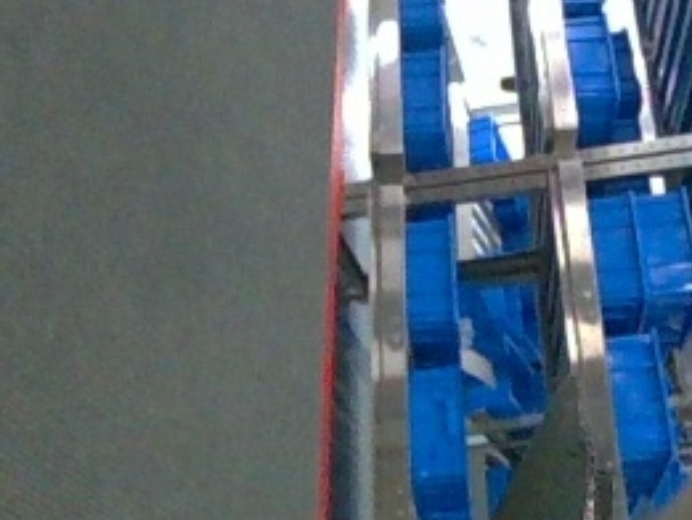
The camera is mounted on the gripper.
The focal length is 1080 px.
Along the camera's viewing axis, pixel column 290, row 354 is 622 millimeters out.
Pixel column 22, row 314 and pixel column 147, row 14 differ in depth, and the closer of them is pixel column 22, row 314.
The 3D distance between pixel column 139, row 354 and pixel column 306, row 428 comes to 213 millimeters.
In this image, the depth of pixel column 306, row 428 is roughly 632 millimeters.
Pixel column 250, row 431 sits 545 millimeters from the camera.
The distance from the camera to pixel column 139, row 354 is 435 millimeters.
